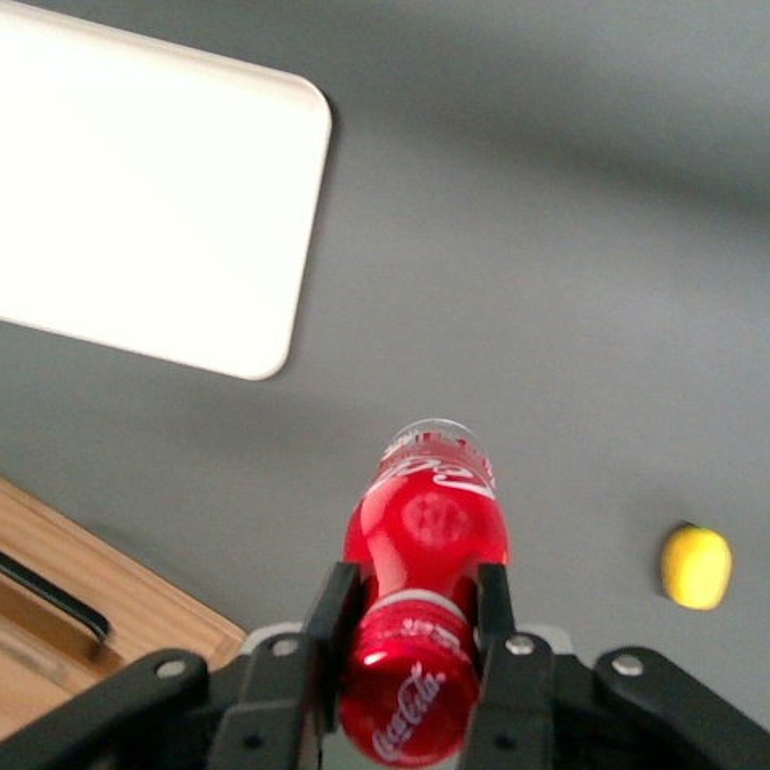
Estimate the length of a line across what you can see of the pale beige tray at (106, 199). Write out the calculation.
Real span ≈ 26.7 cm
Edge pixels: (70, 335), (142, 37)
Span in the image = √((142 − 70)² + (335 − 37)²) = 307 px
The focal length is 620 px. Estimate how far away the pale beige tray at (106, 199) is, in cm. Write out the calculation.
Depth = focal length × real span ÷ span in the image = 620 × 26.7 ÷ 307 = 53.9 cm
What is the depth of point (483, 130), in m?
0.531
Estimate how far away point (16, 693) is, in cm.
45.5
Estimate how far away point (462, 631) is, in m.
0.123
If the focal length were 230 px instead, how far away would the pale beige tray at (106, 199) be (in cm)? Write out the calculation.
Depth = focal length × real span ÷ span in the image = 230 × 26.7 ÷ 307 = 20.0 cm
